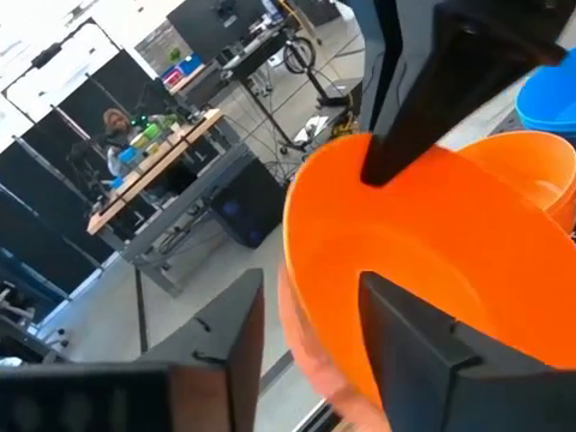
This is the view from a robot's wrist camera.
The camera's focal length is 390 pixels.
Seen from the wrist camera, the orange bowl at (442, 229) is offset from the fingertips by 0.063 m right.
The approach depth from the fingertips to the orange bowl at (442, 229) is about 0.066 m.
